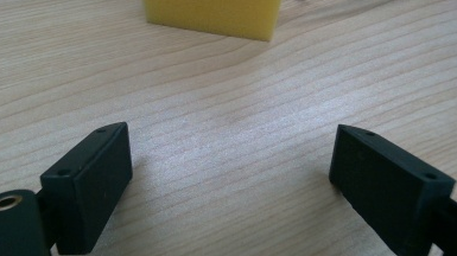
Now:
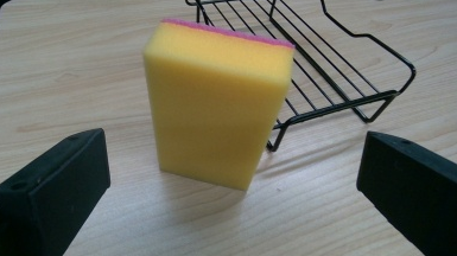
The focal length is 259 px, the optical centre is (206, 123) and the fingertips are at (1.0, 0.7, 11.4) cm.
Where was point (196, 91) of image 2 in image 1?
out of view
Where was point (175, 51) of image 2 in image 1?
out of view
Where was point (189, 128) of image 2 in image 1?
out of view
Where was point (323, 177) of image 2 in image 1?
[379, 24]
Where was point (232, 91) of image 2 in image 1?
out of view
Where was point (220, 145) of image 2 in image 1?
out of view
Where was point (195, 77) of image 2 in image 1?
out of view
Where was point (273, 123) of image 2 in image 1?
out of view
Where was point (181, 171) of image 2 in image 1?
[176, 23]
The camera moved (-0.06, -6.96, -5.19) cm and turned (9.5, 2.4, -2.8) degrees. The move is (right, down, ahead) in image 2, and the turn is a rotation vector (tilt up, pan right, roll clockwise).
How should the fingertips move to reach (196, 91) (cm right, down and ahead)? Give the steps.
Match in image 1: out of view, so can't triangulate
Depth by eye ≈ 12.7 cm
Right of the camera = (x - centre x) · depth / focal length = (196 - 206) · 12.7 / 259 = -0.5 cm
Down from the camera = (y - centre y) · depth / focal length = (91 - 123) · 12.7 / 259 = -1.6 cm
Offset = (right, down, depth) - fingertips = (-0.5, -1.6, 12.7) - (1.0, 0.7, 11.4) = (-1.5, -2.3, 1.3) cm
If I closed now, would that point be between the fingertips? no
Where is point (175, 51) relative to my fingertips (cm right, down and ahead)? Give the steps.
Match in image 1: out of view, so can't triangulate
Depth by eye ≈ 11.9 cm
Right of the camera = (x - centre x) · depth / focal length = (175 - 206) · 11.9 / 259 = -1.4 cm
Down from the camera = (y - centre y) · depth / focal length = (51 - 123) · 11.9 / 259 = -3.3 cm
Offset = (right, down, depth) - fingertips = (-1.4, -3.3, 11.9) - (1.0, 0.7, 11.4) = (-2.4, -4.0, 0.5) cm
If I closed now, would that point be between the fingertips? no
